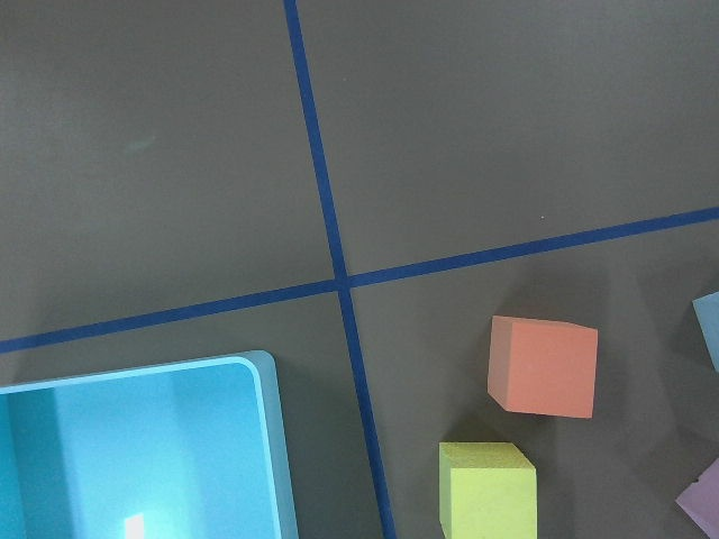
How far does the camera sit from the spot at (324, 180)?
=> 48.0 centimeters
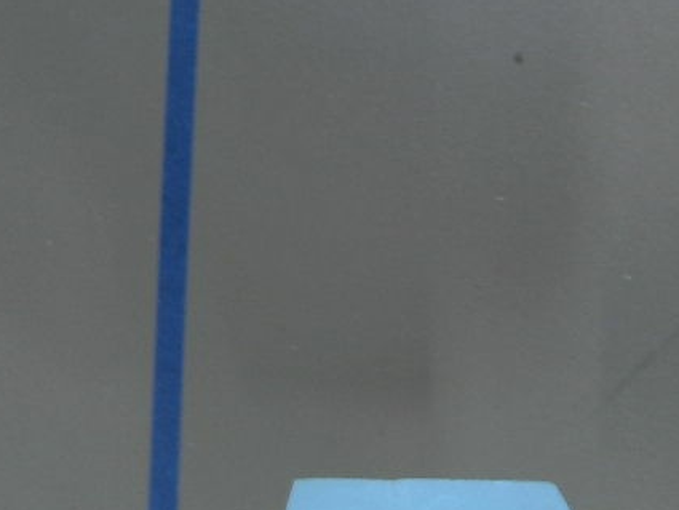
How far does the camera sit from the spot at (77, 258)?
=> 25.3 centimeters
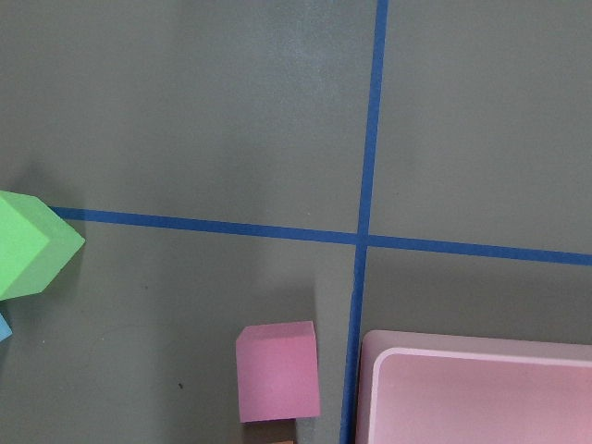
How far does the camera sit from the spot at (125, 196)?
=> 37.6 centimeters
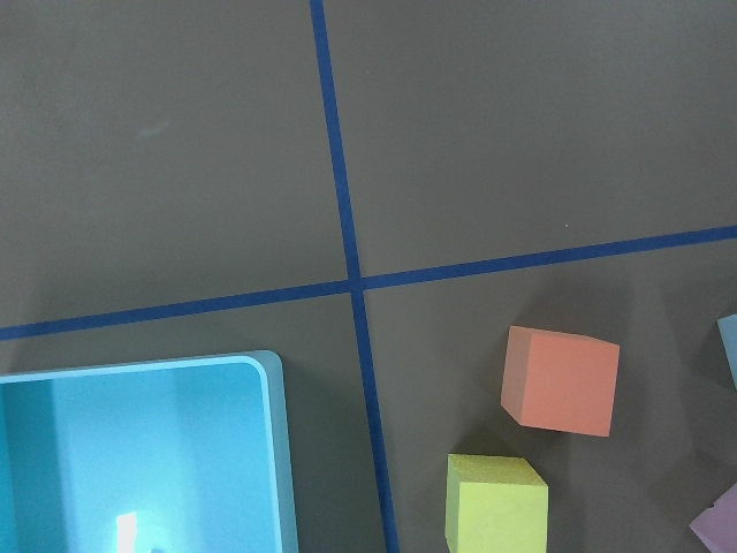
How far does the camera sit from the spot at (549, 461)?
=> 47.3 centimeters
